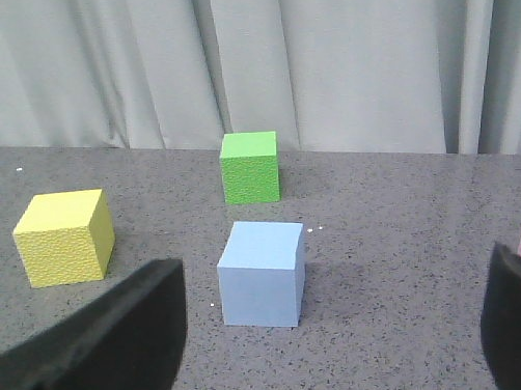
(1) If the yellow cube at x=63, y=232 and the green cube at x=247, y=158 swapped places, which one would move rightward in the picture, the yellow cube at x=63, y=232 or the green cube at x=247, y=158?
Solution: The yellow cube
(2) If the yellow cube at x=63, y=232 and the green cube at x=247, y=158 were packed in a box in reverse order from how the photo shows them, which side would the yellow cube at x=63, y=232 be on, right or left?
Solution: Right
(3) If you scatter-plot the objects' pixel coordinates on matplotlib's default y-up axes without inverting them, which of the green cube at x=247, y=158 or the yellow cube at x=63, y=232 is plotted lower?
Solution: The green cube
